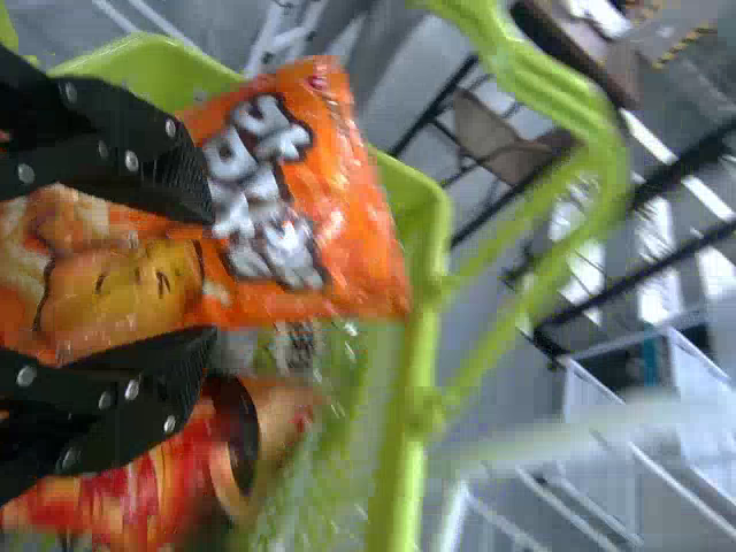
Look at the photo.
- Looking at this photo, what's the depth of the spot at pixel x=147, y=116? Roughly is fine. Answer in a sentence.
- It's about 14 cm away.
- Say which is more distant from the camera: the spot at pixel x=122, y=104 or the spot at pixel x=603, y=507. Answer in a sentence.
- I think the spot at pixel x=603, y=507.
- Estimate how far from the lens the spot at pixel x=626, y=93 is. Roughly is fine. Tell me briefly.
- 93 cm, roughly.
